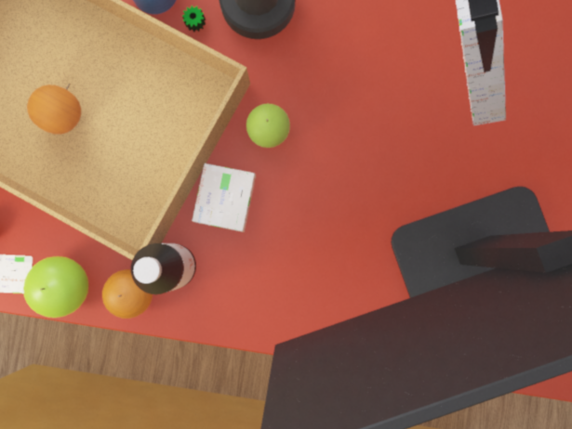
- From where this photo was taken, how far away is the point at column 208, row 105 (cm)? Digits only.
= 82.9
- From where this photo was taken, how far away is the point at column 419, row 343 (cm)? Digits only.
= 43.8
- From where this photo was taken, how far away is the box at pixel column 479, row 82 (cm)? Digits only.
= 60.7
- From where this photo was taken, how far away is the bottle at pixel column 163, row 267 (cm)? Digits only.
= 68.1
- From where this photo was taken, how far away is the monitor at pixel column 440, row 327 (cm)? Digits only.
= 46.7
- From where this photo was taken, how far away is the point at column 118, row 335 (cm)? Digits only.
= 146.4
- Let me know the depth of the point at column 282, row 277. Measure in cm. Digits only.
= 81.5
